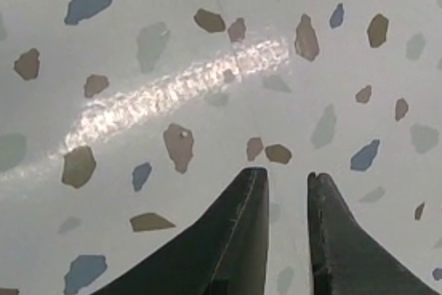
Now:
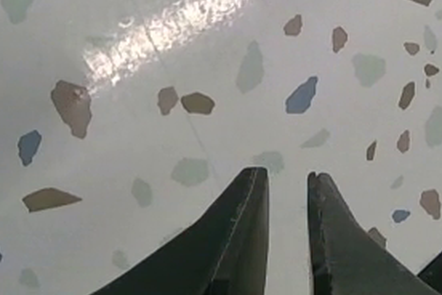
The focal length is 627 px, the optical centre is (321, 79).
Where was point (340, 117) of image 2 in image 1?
[395, 178]
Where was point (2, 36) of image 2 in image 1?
[134, 82]
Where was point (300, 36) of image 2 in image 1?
[368, 103]
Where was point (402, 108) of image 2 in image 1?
out of view
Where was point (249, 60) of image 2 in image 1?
[324, 120]
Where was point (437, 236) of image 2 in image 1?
out of view
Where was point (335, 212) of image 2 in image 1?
on the gripper
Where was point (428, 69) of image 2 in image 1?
out of view
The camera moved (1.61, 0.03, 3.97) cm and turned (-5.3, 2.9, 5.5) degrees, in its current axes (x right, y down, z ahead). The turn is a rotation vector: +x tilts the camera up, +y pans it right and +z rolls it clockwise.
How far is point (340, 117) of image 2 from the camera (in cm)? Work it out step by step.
In image 1: (395, 178)
Lens distortion: small
Corrected for the turn = (395, 178) rotated by (5.3, -2.9, -5.5) degrees = (369, 113)
Shift in x = 369 - 340 = 29 px
Pixels from centre = 369 - 321 = 48 px
Depth = (focal length * move right - pixels from centre * move ahead) / shift = (627 * 1.61 - 48 * 3.97) / 29 = (1009.47 - 190.56) / 29 = 818.91 / 29 = 28.2 cm
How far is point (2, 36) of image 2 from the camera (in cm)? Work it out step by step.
In image 1: (134, 82)
Lens distortion: small
Corrected for the turn = (134, 82) rotated by (5.3, -2.9, -5.5) degrees = (97, 43)
Shift in x = 97 - 2 = 95 px
Pixels from centre = 97 - 321 = -224 px
Depth = (focal length * move right - pixels from centre * move ahead) / shift = (627 * 1.61 - (-224) * 3.97) / 95 = (1009.47 - (-889.28)) / 95 = 1898.75 / 95 = 20.0 cm
